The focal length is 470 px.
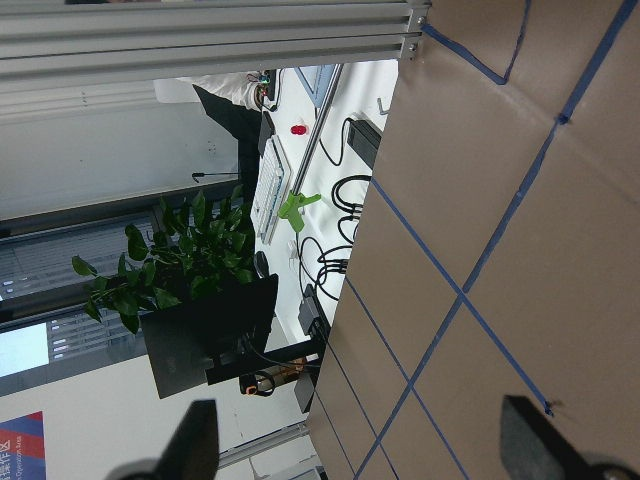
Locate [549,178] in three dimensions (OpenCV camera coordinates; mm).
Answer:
(209, -57, 427)

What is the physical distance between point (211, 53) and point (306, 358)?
104.4 cm

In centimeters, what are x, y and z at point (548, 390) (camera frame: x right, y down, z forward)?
(23.7, 15.8, 48.6)

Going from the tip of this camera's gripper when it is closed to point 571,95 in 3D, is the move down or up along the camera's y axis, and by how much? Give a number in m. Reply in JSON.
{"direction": "up", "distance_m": 0.179}

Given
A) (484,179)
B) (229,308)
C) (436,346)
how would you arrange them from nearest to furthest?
1. (484,179)
2. (436,346)
3. (229,308)

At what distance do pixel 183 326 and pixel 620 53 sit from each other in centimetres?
95.6

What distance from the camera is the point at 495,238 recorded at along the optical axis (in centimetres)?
50.7

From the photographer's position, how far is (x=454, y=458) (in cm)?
68.5

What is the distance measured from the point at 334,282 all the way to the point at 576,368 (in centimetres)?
67.3

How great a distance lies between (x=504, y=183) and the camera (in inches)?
18.84

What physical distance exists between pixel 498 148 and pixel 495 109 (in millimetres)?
39

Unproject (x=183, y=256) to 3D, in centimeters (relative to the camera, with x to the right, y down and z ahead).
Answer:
(-90.9, 10.8, 305.1)

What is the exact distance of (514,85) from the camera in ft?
1.444

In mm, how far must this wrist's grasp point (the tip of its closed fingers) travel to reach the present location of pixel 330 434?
1126

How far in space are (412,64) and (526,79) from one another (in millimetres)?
172

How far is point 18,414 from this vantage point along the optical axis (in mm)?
2397

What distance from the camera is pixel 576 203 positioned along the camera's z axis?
40.8cm

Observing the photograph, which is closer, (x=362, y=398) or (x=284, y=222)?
(x=362, y=398)

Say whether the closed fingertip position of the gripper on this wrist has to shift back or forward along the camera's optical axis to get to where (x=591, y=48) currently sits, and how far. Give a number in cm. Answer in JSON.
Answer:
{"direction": "forward", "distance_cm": 20.5}

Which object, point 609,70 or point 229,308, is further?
point 229,308

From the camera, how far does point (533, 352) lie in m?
0.493

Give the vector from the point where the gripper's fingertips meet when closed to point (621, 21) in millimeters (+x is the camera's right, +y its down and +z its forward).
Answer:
(209, -219, 180)

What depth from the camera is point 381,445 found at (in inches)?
36.10

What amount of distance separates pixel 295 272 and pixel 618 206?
3.555ft

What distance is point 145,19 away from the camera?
1.328ft

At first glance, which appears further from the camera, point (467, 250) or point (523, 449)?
point (467, 250)

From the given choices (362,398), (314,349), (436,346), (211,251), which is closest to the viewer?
(436,346)
